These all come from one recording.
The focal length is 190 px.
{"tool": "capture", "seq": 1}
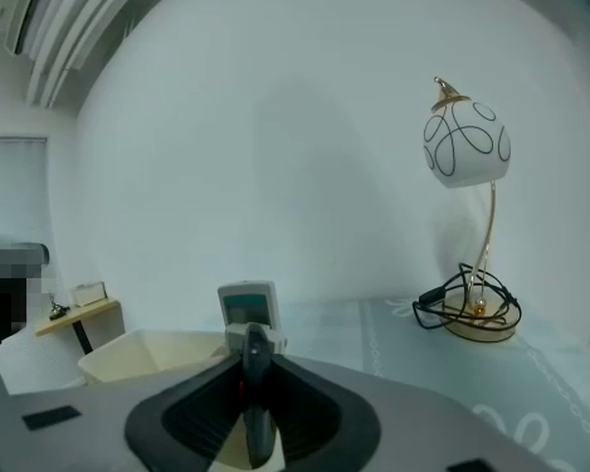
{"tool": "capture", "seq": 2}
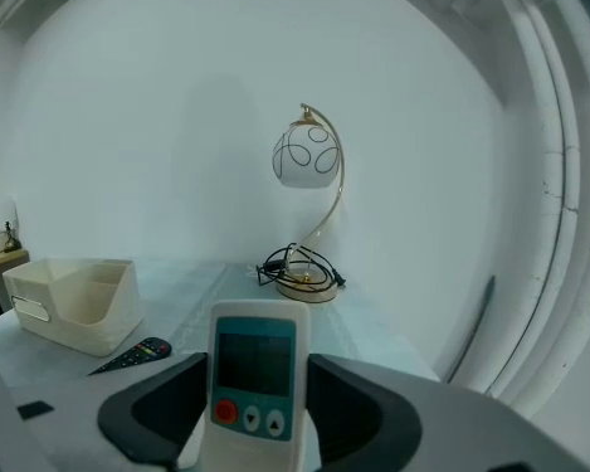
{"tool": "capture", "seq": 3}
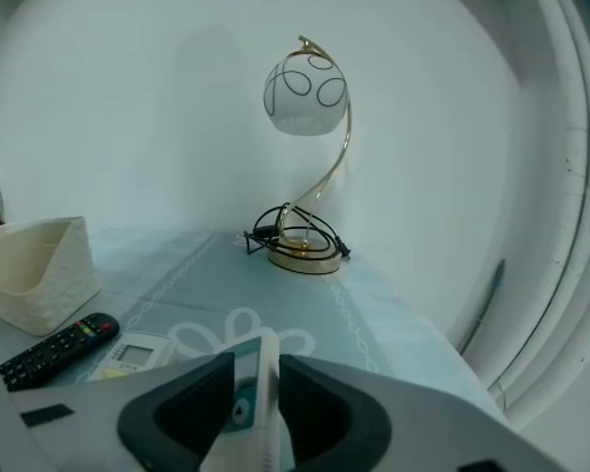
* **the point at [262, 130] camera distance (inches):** 18.2
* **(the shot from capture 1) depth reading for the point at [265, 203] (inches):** 21.3
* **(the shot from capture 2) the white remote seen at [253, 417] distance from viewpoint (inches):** 3.1
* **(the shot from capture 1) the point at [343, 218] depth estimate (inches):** 19.2
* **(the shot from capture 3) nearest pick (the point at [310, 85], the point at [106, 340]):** point at [106, 340]
